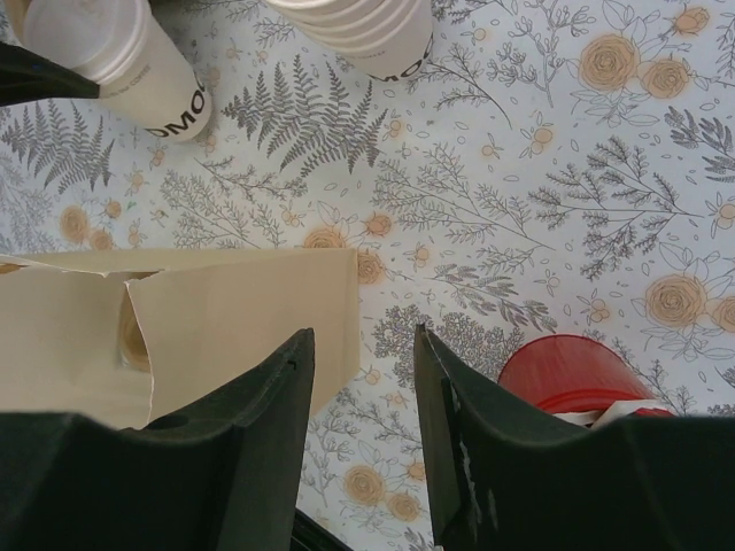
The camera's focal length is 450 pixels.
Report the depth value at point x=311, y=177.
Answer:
Somewhere near 401 mm.
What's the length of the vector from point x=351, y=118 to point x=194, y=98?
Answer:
134 mm
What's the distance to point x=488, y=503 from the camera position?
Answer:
Close to 62 mm.
